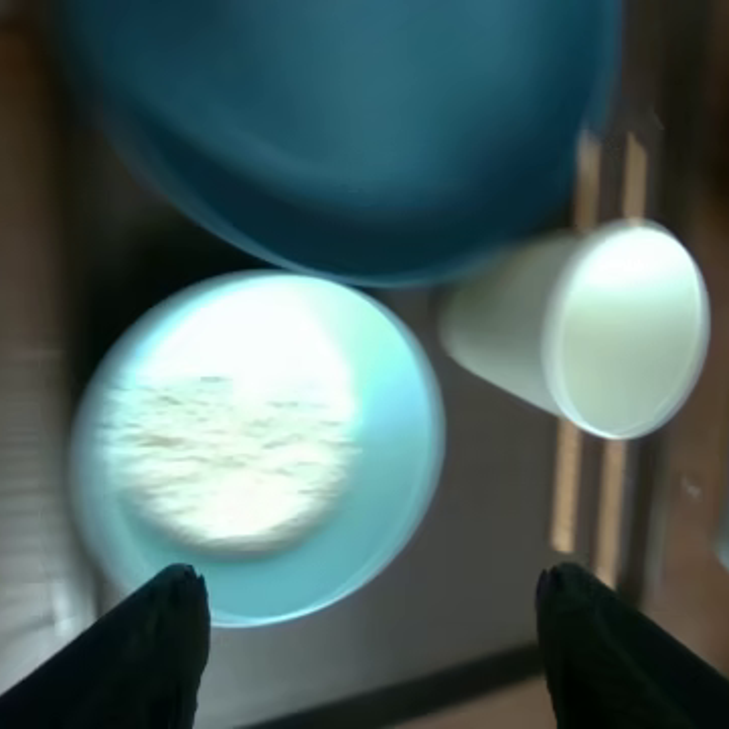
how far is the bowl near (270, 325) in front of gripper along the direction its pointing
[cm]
15.1
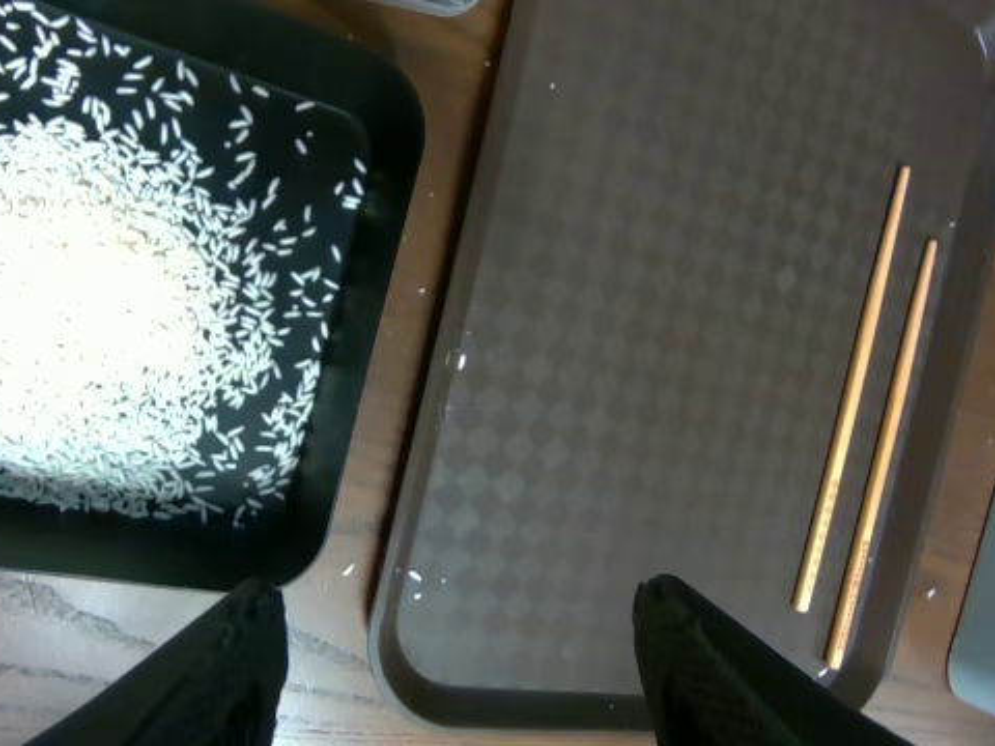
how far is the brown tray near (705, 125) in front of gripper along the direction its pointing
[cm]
25.7
